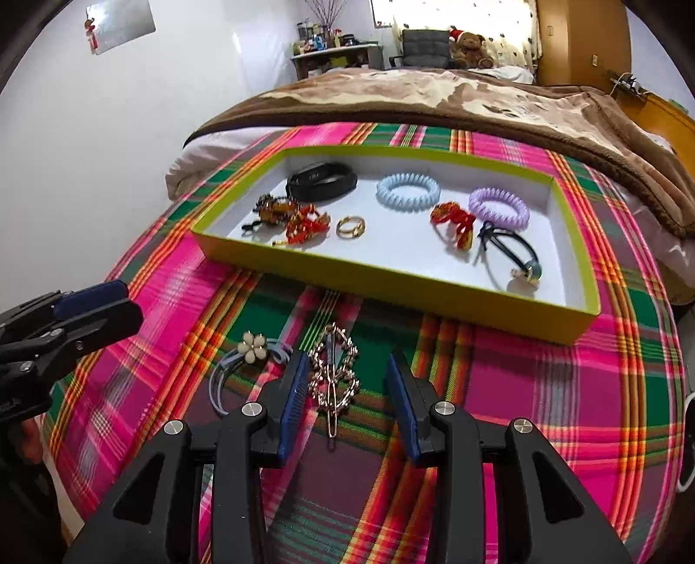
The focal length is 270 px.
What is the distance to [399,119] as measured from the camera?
43.4 centimetres

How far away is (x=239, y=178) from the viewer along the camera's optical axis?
0.998 feet

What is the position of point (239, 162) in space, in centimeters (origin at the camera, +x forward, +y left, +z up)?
(33.9, 15.6, 18.9)

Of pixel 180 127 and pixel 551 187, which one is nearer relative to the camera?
pixel 551 187

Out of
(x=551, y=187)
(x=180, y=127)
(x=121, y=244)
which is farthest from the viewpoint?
(x=180, y=127)

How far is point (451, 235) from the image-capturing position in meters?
0.178

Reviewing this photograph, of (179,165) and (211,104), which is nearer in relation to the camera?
(179,165)

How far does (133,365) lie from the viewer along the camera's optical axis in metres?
0.150

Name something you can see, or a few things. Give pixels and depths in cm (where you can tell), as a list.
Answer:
- yellow-green tray [391,284]: 13.6 cm
- black band [322,180]
- blue coil tie [408,191]
- black hair tie [508,252]
- gold chain hair clip [335,373]
- white flower [252,352]: 13.3 cm

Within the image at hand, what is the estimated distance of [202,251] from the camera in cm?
19.8

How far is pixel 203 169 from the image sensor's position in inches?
23.74

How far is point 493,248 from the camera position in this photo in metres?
0.165

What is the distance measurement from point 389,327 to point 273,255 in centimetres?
8.0

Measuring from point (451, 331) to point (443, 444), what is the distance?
0.258ft

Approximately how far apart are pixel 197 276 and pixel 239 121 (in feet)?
1.974

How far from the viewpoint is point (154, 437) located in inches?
2.22

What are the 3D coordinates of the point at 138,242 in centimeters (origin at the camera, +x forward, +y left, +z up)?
(25.6, 25.7, 6.1)

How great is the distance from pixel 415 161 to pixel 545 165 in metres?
0.189
